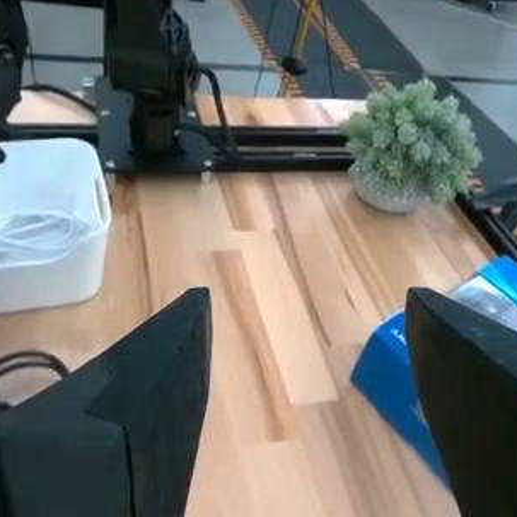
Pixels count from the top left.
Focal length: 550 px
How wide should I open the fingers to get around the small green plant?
13.0 centimetres
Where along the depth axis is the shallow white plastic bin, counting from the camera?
50.9 centimetres
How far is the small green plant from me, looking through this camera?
56.1 centimetres
